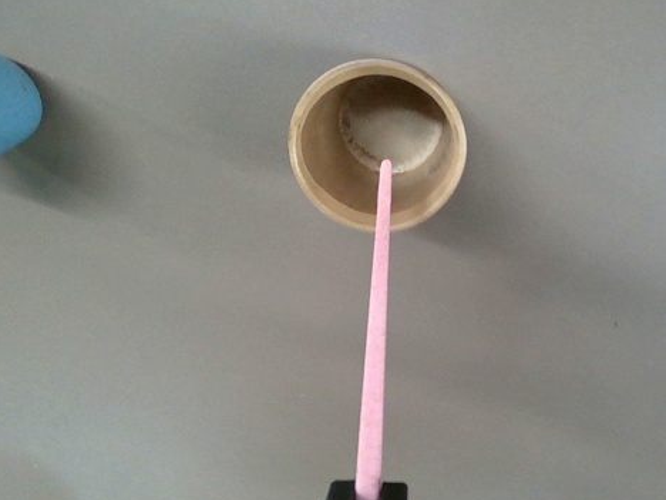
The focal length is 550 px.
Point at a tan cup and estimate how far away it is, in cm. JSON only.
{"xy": [367, 113], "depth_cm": 36.8}
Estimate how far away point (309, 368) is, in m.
0.461
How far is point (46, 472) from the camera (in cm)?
51.3
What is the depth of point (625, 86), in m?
0.364
